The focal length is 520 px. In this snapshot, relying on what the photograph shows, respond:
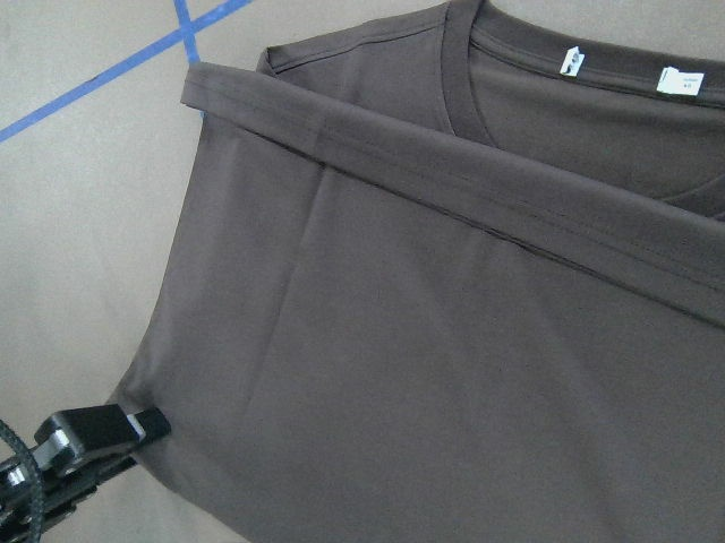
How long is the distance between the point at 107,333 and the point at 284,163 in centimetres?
19.1

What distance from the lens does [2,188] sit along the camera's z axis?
44.2 cm

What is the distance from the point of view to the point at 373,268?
12.74 inches

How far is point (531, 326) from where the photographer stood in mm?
291

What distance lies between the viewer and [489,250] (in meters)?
0.300

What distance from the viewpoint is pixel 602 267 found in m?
0.279

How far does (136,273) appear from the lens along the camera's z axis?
1.273 feet

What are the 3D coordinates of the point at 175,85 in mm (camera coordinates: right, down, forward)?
(-137, -134, 380)

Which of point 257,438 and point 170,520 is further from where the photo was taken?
point 170,520

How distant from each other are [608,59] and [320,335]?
23.0 centimetres

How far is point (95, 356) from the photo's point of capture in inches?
15.72

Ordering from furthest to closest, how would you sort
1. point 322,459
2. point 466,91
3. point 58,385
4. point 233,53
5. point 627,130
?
1. point 58,385
2. point 233,53
3. point 322,459
4. point 466,91
5. point 627,130

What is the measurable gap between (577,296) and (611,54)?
13.2cm

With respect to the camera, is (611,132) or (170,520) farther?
(170,520)

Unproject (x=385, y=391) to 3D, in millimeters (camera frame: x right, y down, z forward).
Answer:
(13, 74, 319)

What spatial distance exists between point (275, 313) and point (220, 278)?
0.162 ft

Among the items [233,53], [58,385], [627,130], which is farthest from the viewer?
[58,385]

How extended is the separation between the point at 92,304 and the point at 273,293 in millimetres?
159

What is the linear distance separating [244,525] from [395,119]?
281 mm

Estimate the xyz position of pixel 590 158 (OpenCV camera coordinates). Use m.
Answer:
(0.123, -0.060, 0.284)

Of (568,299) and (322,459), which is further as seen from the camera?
(322,459)

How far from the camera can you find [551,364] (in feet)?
0.939

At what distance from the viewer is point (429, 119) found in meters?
0.315
